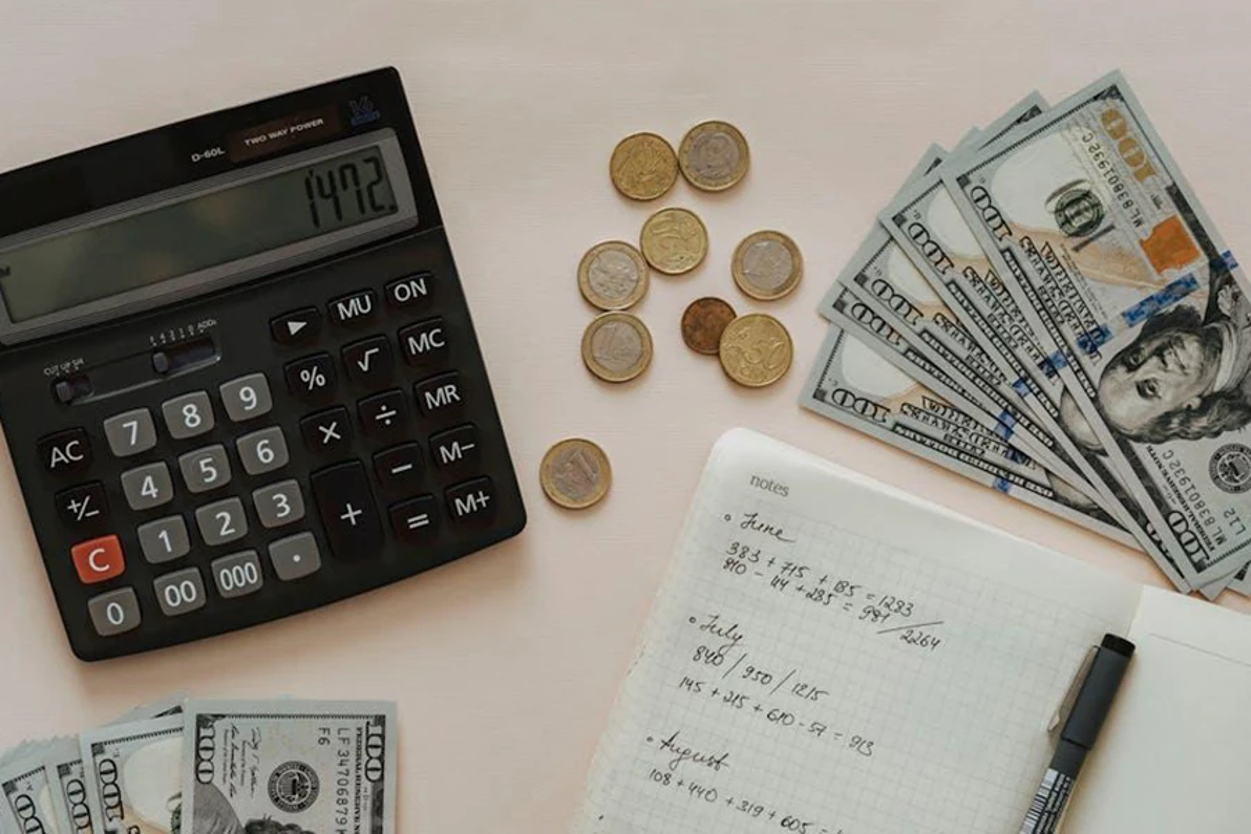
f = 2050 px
* **distance from the gold colored coin at pixel (617, 346) to the euro coin at pixel (767, 266) (centimetres):** 5.5
* **real distance the point at (116, 241) to the single coin on table at pixel (756, 350) (centimetres):** 20.6
* **camera-to-gold colored coin at pixel (617, 346) distance (centimetres):** 66.4
* **depth reading for the euro coin at pixel (767, 266) (centimetres):** 66.5
* **the 100 dollar bill at pixel (936, 431) camera distance (centimetres):** 66.6
* **distance camera to the single coin on table at pixel (756, 350) (centimetres):** 66.5
